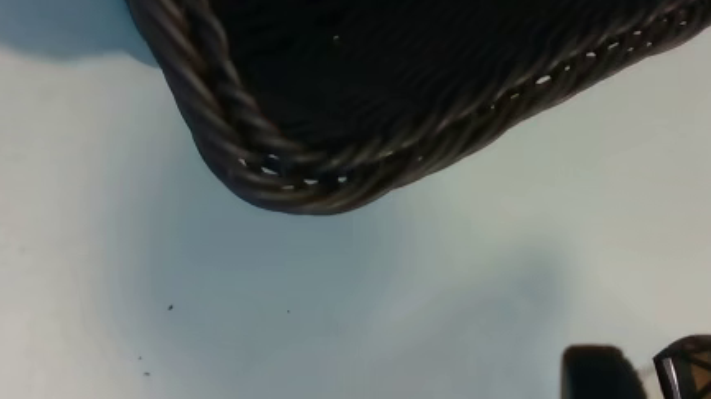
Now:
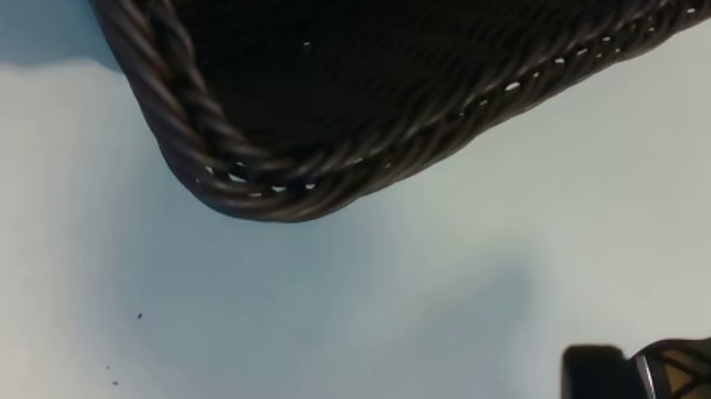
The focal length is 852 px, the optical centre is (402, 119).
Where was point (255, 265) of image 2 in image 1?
[283, 257]
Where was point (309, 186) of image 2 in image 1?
[341, 179]
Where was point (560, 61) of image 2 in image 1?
[591, 55]
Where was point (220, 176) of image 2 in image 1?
[253, 168]
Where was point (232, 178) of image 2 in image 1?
[264, 170]
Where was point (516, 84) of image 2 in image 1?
[547, 77]
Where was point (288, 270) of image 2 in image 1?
[316, 262]
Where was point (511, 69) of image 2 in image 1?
[542, 63]
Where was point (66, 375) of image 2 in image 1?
[99, 364]
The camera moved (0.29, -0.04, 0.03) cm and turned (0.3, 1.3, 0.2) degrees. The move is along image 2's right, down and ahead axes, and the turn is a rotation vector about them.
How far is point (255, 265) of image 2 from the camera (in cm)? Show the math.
Match in image 1: (283, 257)
Lens distortion: small
With the camera's turn undone = (283, 257) rotated by (-0.3, -1.3, -0.2) degrees = (264, 263)
Parallax in x = 264 - 255 = 9 px, too small to triangulate
Depth by eye ≈ 28.8 cm
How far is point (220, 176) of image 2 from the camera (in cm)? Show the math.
Match in image 1: (253, 168)
Lens distortion: small
With the camera's turn undone = (253, 168) rotated by (-0.3, -1.3, -0.2) degrees = (233, 173)
Parallax in x = 233 - 220 = 13 px
Pixels from centre = 233 - 402 = -169 px
Depth = (focal length * move right - pixels from centre * move ahead) / parallax = (852 * 0.29 - (-169) * 0.03) / 13 = (247.08 - (-5.07)) / 13 = 252.15 / 13 = 19.4 cm
